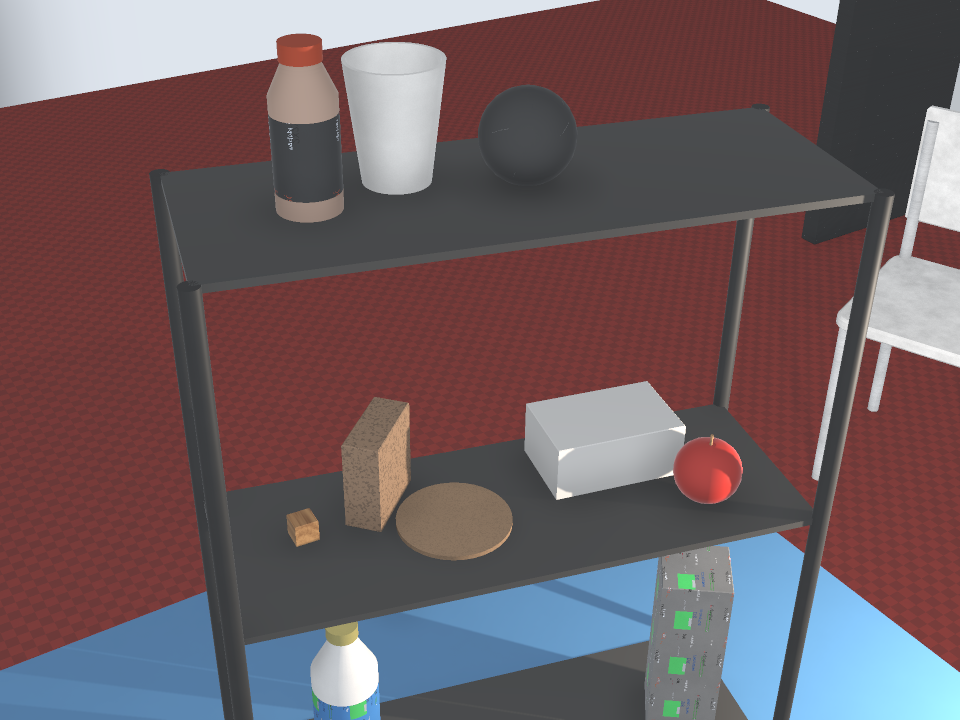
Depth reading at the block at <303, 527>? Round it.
That's 1.0 m.

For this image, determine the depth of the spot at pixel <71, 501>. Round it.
Roughly 3.0 m from the viewpoint.

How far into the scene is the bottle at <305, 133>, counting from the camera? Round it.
0.8 m, roughly.

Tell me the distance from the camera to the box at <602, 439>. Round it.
Somewhere near 1.1 m.

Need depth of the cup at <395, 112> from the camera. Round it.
Roughly 0.9 m.

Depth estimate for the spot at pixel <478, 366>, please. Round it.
I'd say 3.6 m.

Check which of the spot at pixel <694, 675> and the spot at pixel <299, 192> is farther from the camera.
That's the spot at pixel <694, 675>.

